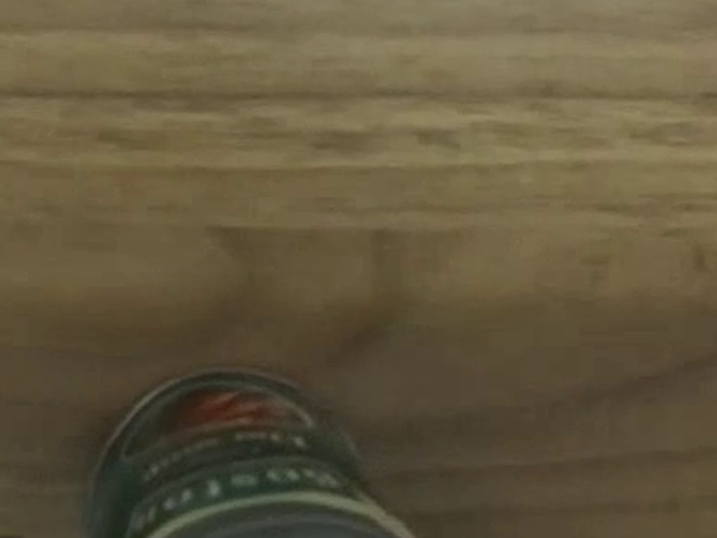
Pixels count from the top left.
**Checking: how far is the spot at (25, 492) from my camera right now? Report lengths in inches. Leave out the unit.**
8.4

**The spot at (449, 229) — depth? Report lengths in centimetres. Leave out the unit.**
21.9

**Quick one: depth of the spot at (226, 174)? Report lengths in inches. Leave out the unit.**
8.3

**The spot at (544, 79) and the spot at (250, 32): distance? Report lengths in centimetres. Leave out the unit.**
4.5

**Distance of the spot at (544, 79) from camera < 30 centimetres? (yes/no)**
Yes.

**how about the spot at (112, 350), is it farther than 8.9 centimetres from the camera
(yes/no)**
Yes.

